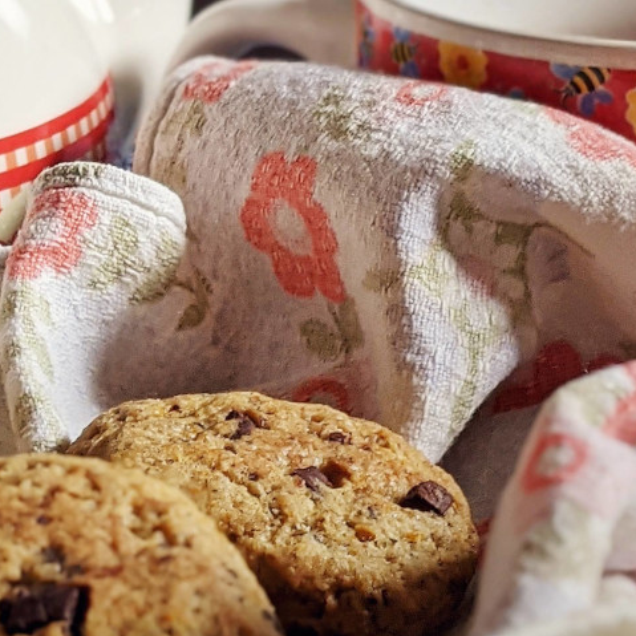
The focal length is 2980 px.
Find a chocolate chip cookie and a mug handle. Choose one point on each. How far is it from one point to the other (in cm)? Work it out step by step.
Chocolate chip cookie: at (75, 616), depth ~ 38.7 cm
Mug handle: at (276, 25), depth ~ 55.7 cm
Difference in the image plane ~ 8.4 cm
Depth difference = 55.7 - 38.7 = 17.0 cm
Total distance = sqrt(difference in the image plane**2 + depth difference**2) = sqrt(8.4**2 + 17.0**2) = 19.0 cm
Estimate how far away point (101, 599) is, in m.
0.388
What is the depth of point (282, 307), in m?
0.487
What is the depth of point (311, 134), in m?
0.485
